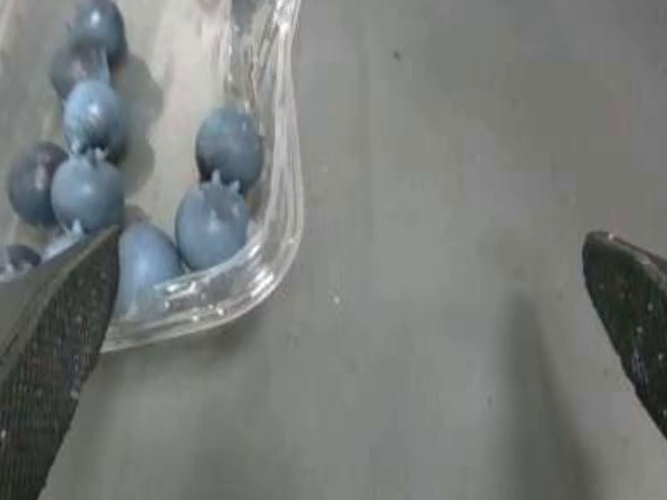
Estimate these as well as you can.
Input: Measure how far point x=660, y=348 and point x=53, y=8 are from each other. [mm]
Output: 217
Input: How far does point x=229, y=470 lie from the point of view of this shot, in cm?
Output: 12.7
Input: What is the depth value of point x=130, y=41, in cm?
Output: 19.9
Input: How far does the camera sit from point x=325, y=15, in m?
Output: 0.199
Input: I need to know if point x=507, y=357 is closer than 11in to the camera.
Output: Yes
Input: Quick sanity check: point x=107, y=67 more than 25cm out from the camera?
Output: No
